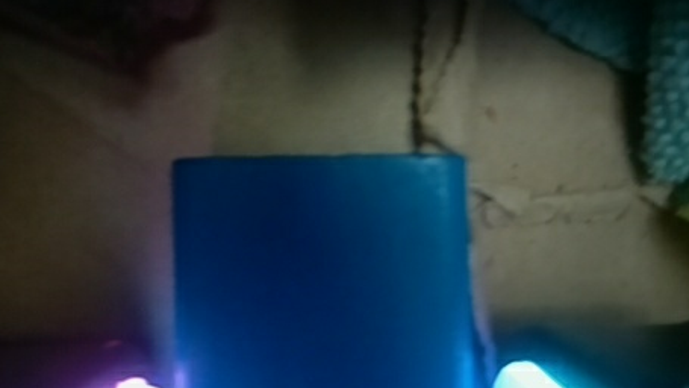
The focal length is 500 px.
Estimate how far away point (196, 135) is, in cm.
7.0
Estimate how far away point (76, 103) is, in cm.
6.9
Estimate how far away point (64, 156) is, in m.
0.07
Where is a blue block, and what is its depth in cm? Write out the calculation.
Location: (327, 370)
Endpoints: (178, 359), (475, 352)
Size in pixels = sqrt((475 - 178)^2 + (359 - 352)^2) = 297 px
Real size: about 3.9 cm
Depth = focal length * real size / size in pixels = 500 * 3.9 / 297 = 6.6 cm
